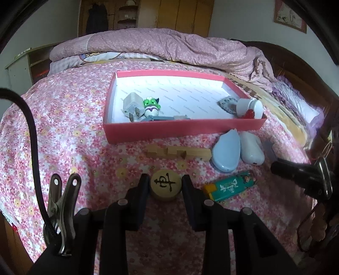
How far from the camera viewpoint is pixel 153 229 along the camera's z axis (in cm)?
11.4

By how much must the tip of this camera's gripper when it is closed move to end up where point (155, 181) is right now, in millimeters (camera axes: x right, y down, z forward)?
(-8, -1, -15)

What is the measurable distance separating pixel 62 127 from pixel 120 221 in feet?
0.62

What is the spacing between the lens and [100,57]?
563 mm

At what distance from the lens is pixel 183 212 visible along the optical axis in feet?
0.43

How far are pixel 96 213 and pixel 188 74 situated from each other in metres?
0.32

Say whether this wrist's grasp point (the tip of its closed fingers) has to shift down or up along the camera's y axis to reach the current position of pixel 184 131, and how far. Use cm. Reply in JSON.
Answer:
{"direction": "up", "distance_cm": 5.2}

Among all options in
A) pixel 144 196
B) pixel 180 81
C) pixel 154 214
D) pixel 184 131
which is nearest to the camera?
pixel 144 196

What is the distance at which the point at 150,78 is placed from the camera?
0.27 meters

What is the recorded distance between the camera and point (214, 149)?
0.17m

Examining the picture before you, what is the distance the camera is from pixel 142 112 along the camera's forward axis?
0.18 m

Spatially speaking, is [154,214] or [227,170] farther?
[227,170]

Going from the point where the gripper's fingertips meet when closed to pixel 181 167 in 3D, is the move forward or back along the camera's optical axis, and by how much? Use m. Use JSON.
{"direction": "forward", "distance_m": 0.028}

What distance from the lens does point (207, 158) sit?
0.522 feet

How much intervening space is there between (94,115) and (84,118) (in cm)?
1.8

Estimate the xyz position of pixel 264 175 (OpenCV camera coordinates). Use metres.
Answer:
(0.165, 0.052, 0.164)

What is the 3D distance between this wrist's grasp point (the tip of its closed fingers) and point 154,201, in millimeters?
30

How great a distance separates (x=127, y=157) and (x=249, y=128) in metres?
0.23

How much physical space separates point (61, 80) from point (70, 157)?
317 mm

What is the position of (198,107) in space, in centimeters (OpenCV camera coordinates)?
(6.8, -7.3, 24.4)

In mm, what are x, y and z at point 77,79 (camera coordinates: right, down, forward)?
(-252, -191, 281)

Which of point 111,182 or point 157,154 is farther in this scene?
point 157,154

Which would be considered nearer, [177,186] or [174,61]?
[177,186]

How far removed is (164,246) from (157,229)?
2.2cm

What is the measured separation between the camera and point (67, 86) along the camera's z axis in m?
0.23

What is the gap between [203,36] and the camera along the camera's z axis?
2.02m

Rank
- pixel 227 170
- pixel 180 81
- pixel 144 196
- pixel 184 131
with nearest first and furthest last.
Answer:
1. pixel 144 196
2. pixel 227 170
3. pixel 184 131
4. pixel 180 81
